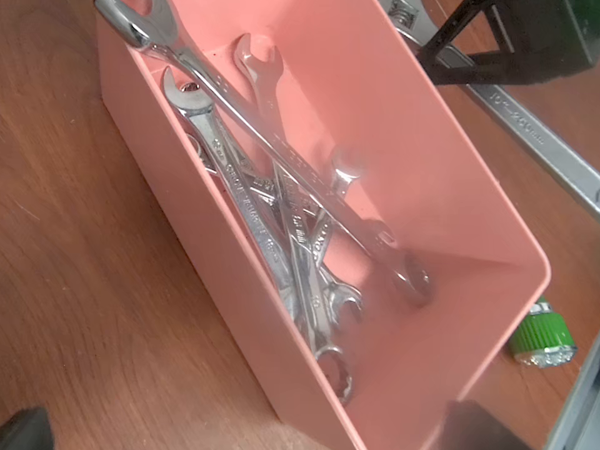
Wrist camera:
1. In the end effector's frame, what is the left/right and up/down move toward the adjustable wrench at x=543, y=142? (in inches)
right by 7.8 in; down by 0.9 in
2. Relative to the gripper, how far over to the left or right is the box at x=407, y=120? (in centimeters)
right by 9.5 cm
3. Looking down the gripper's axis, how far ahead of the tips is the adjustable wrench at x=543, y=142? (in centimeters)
roughly 20.3 cm
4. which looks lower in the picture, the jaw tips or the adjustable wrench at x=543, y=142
the jaw tips
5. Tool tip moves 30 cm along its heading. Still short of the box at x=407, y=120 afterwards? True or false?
false
